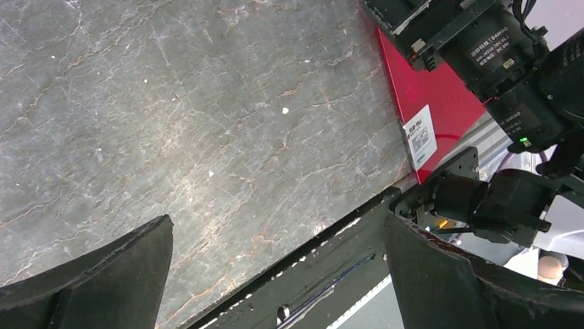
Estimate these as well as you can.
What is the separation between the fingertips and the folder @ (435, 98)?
0.420 m
